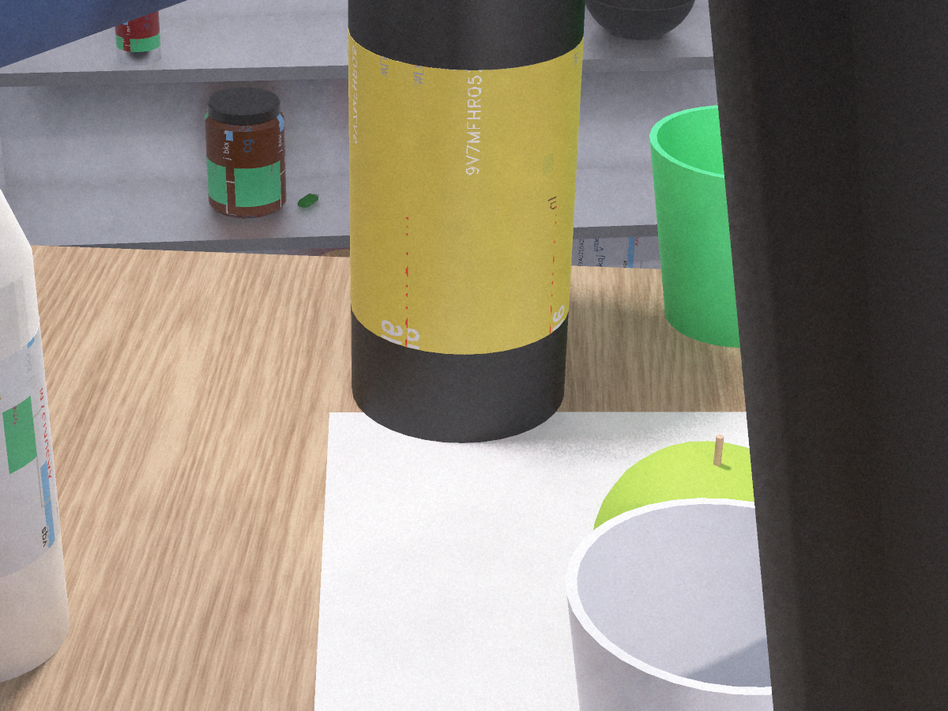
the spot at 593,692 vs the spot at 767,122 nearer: The spot at 767,122
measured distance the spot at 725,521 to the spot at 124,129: 1.712 m
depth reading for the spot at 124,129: 2.152 m
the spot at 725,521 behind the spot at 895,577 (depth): 0.289 m
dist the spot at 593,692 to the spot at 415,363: 0.254 m
